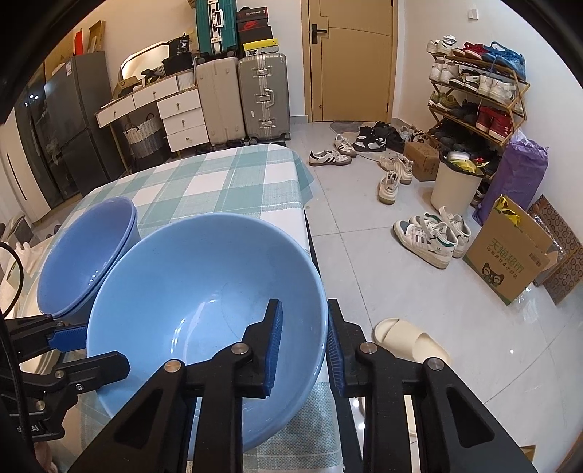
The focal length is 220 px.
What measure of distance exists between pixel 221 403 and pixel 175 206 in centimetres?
40.6

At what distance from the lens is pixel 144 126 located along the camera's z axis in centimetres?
141.0

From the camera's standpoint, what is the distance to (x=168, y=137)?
1.56m

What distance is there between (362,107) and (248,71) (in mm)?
1455

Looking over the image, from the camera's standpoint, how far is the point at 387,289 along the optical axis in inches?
31.78

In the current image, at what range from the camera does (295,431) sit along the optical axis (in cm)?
14.6

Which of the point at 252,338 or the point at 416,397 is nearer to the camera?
the point at 416,397

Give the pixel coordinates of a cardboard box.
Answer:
(509,266)

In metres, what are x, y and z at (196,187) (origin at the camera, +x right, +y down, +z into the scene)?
(-0.216, -0.131, 0.409)

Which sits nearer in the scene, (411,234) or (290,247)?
(290,247)

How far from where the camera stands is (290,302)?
16.3 cm

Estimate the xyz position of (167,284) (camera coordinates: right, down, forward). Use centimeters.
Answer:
(-12.9, 3.2, 18.5)

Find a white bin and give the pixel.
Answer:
(455, 185)

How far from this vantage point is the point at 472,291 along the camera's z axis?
75.9 cm

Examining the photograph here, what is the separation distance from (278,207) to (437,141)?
1.65 m

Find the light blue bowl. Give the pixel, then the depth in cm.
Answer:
[203,291], 20.1 cm

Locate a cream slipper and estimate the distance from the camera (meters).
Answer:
(411, 342), 0.606 meters

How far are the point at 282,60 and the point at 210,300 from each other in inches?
73.79

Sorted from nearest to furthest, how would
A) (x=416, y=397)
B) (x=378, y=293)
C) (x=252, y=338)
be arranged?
1. (x=416, y=397)
2. (x=252, y=338)
3. (x=378, y=293)

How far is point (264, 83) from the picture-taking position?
1.39m

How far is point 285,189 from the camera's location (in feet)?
1.24
